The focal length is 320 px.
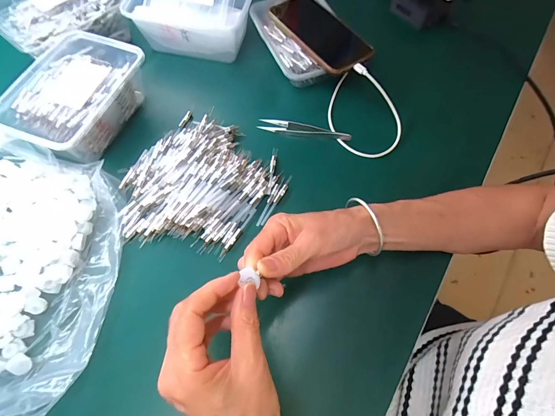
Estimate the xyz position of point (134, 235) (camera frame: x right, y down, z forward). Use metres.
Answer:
(-0.165, 0.033, 0.367)

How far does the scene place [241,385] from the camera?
0.196 m

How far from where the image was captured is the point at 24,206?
376 mm

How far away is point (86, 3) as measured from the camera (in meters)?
0.467

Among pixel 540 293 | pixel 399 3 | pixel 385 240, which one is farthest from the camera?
pixel 540 293

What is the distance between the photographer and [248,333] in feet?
0.700

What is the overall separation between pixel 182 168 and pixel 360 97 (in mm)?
262

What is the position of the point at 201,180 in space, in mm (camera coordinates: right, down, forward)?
(-90, -32, 379)

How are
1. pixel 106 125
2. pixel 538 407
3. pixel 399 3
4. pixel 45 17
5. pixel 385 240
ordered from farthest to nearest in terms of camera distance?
pixel 399 3 > pixel 45 17 > pixel 106 125 > pixel 385 240 > pixel 538 407

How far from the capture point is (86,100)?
393 millimetres

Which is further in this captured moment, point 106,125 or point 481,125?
point 481,125

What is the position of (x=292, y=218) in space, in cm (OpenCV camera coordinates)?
(1.4, 1.0, 29.0)

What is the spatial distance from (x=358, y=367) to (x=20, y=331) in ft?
1.129

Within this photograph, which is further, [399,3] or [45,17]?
[399,3]

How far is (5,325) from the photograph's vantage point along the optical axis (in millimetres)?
319

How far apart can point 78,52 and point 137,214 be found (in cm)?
24.4

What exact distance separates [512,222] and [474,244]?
0.135 feet

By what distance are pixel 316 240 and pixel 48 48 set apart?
0.453 meters

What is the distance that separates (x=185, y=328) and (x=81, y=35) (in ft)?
1.463

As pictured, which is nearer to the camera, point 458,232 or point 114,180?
point 458,232

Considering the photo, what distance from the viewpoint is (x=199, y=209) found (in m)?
0.363

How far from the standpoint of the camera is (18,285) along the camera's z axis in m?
0.339

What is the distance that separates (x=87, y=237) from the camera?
367 millimetres
